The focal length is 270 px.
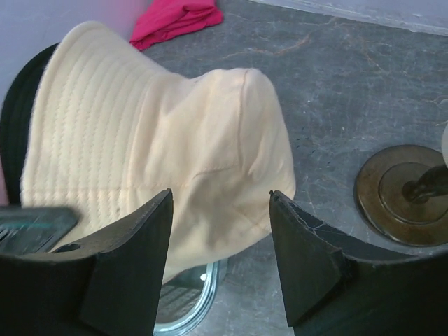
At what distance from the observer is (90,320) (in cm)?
6.3

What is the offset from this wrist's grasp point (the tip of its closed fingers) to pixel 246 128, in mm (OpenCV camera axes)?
(17, -44, 35)

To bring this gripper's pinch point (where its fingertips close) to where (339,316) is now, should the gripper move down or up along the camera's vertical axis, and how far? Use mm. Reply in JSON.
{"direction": "down", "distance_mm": 20}

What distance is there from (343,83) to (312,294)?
495mm

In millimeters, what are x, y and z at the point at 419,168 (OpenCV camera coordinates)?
(291, -1, 404)

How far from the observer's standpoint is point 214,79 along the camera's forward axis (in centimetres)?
20.0

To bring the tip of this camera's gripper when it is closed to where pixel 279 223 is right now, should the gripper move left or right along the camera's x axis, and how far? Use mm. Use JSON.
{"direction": "right", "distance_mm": 27}

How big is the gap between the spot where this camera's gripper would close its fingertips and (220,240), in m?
0.069

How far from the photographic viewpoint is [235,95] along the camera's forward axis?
0.605 ft

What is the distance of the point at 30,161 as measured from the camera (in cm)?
16.1

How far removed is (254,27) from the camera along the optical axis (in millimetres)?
574

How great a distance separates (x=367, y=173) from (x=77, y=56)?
409 mm

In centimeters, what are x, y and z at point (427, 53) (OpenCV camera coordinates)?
(35.6, -20.2, 47.3)

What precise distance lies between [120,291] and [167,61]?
601mm

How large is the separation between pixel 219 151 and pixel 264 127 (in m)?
0.040

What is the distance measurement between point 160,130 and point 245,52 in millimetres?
442

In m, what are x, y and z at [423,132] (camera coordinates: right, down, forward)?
(0.324, -0.060, 0.438)

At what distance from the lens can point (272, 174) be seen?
204mm

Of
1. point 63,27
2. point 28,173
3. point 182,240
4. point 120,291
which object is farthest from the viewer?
point 63,27

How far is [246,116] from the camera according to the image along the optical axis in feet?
0.601

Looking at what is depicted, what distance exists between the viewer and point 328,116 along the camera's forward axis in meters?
0.482

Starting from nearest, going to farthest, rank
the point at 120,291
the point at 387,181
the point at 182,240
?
the point at 120,291, the point at 182,240, the point at 387,181

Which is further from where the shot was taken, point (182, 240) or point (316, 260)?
point (182, 240)

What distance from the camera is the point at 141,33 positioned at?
0.604m

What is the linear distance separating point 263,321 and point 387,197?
0.264 meters

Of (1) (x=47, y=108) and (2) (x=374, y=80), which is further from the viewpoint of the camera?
(2) (x=374, y=80)

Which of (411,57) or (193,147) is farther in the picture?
(411,57)
